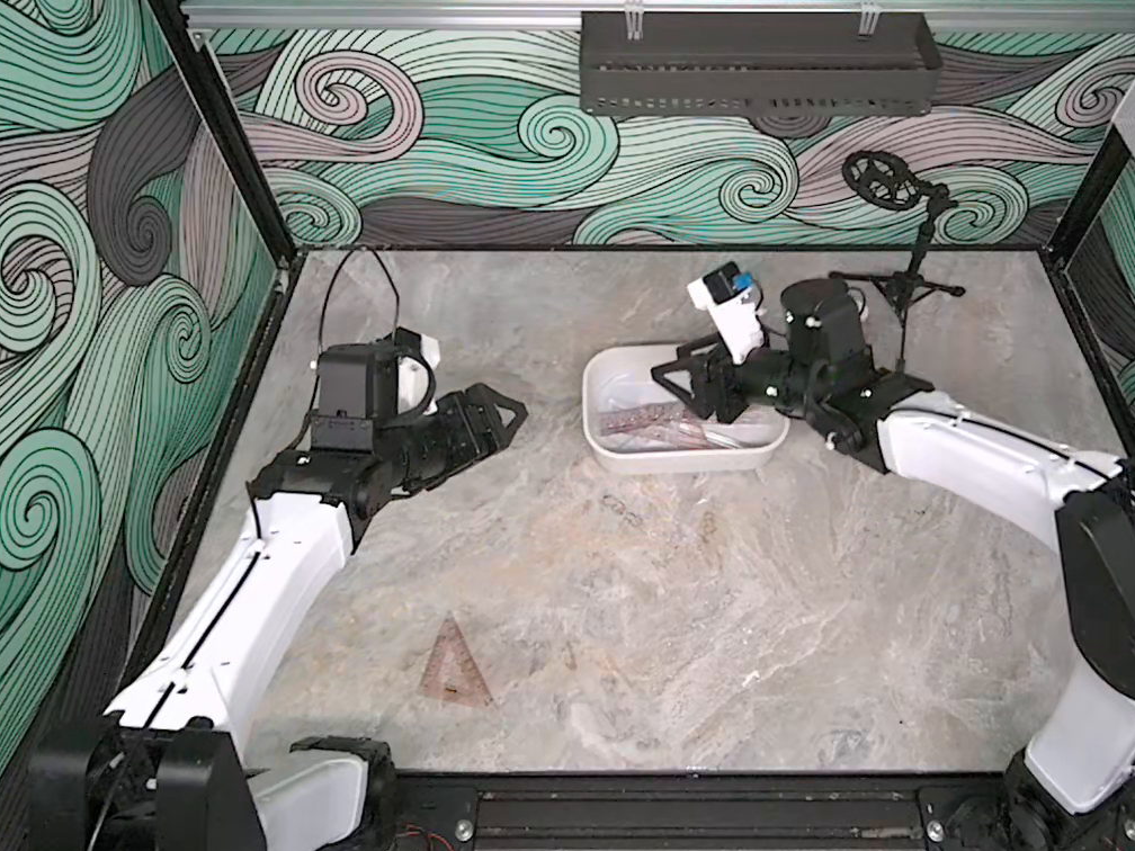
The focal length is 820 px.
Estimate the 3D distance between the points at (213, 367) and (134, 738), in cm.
74.9
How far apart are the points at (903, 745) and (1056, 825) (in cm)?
17.1
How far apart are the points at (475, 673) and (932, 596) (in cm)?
49.7
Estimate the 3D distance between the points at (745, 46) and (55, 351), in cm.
79.5
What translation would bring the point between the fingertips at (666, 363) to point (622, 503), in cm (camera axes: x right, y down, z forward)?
-4.8, 17.2, 9.6
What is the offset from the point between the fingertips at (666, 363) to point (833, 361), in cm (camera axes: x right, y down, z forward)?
13.8, -1.1, -16.8
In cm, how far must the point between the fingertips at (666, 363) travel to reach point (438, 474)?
26.3
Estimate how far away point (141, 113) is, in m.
0.932
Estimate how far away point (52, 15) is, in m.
0.791
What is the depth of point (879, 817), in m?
0.762
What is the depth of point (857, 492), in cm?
98.1
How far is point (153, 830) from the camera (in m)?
0.433
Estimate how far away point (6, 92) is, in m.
0.737
